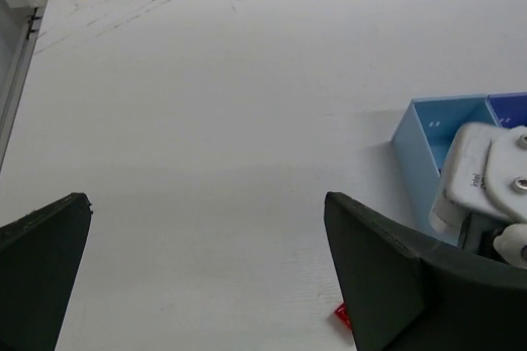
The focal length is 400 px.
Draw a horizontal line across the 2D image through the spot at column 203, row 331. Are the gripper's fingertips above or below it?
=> Above
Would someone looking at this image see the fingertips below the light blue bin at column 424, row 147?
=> Yes
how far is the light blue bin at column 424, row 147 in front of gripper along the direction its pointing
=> Approx. 6.2 inches
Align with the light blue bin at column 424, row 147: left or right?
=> Right
